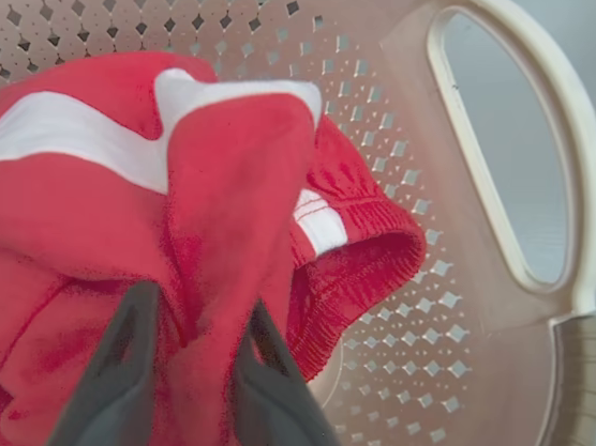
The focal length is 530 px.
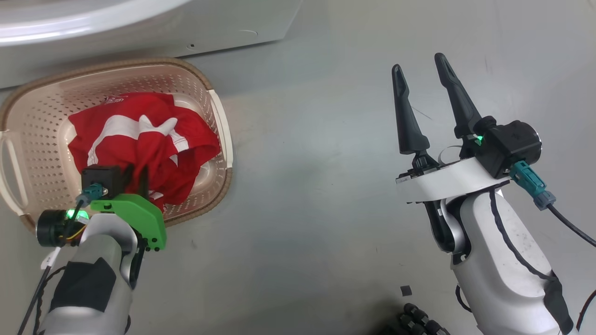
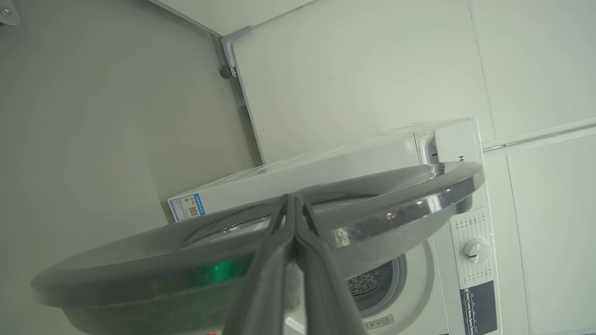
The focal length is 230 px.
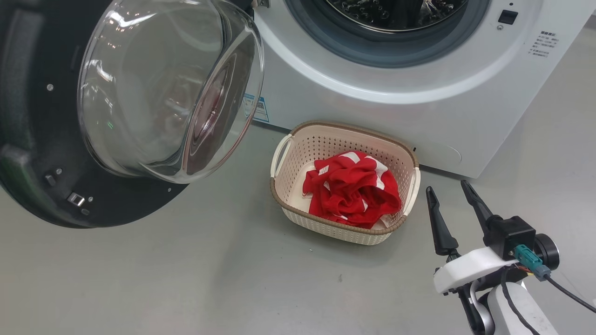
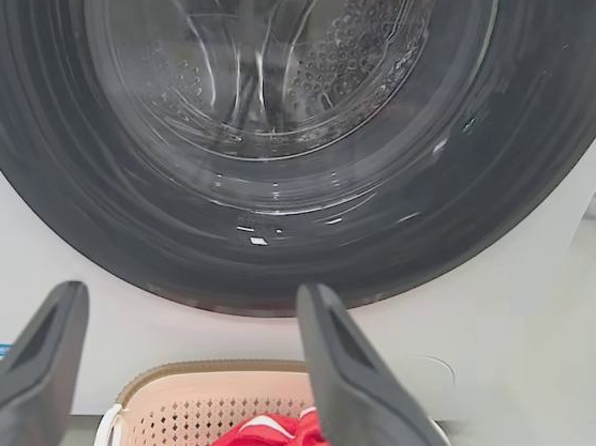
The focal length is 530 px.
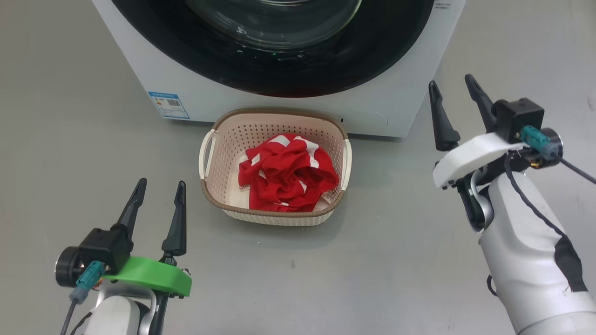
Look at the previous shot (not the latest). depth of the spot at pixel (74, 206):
40 cm
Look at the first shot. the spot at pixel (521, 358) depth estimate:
15 cm
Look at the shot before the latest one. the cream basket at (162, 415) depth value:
51 cm
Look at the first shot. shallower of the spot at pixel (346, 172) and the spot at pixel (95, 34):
the spot at pixel (346, 172)
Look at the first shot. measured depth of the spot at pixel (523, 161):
34 cm
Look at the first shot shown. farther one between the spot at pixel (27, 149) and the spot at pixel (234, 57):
the spot at pixel (234, 57)
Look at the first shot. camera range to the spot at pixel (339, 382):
23 cm
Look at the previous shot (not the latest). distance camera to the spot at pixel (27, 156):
37 cm
